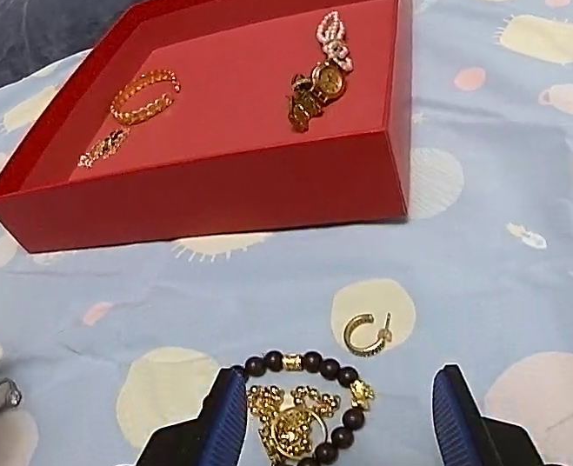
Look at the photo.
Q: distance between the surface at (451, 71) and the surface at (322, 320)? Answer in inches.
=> 7.1
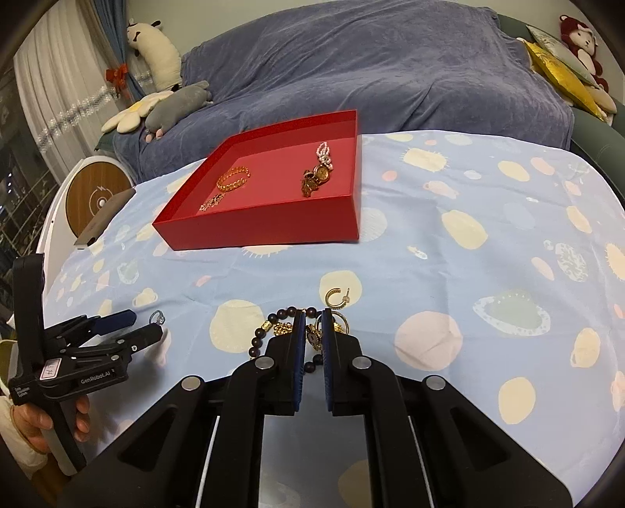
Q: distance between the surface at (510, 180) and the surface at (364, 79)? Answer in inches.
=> 28.0
